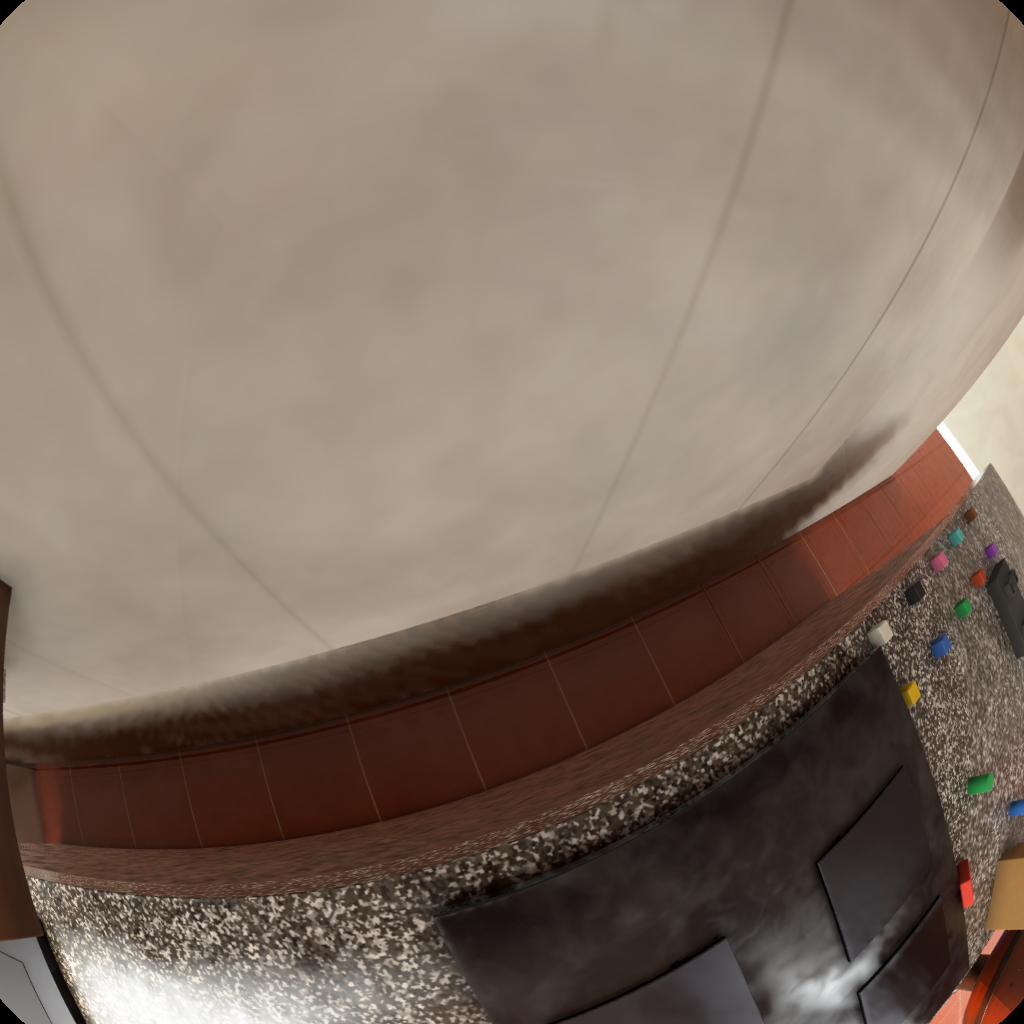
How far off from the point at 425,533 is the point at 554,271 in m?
0.171

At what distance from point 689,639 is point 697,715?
654mm

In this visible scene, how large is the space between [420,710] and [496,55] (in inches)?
53.25

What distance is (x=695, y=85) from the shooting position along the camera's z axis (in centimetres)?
8.2

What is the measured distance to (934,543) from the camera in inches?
20.08

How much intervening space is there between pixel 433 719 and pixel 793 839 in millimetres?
1079

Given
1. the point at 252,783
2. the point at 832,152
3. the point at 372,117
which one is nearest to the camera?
the point at 372,117

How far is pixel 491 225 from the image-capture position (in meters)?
0.116

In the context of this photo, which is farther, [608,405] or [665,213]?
[608,405]

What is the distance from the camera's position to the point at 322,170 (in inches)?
3.21

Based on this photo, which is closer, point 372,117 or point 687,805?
point 372,117

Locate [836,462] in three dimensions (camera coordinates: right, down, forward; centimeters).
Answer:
(92.3, -14.1, 96.2)

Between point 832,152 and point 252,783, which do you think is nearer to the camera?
point 832,152

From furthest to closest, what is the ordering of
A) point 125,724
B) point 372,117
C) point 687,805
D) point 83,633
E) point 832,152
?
point 125,724 > point 687,805 > point 83,633 > point 832,152 > point 372,117

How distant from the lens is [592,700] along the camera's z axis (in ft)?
4.052

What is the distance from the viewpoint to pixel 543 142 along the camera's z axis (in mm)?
95

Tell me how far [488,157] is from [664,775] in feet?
1.459

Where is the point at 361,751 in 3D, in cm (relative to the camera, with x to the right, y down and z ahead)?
(-45.1, 71.8, 108.4)

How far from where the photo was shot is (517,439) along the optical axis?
21.7 cm

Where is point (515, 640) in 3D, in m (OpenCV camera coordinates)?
(0.009, 0.322, 1.035)

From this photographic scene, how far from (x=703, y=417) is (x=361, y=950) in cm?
52.2

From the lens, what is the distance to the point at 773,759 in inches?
12.39

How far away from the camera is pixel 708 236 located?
0.143m
